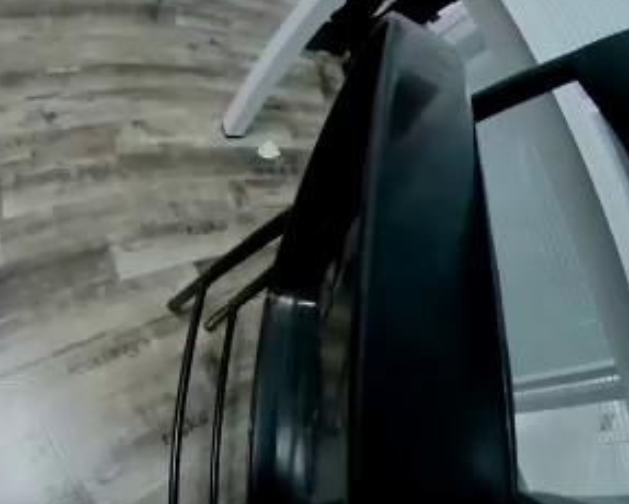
Q: what depth is point [314, 90] at
A: 77 cm
B: 123 cm
C: 48 cm
D: 30 cm
A: B: 123 cm
Q: Would you say point [248, 156] lies more than 50 cm from where the camera is?
A: No
B: Yes
A: B: Yes
Q: Point [299, 82] closer than 50 cm to the lens?
A: Yes
B: No
A: B: No
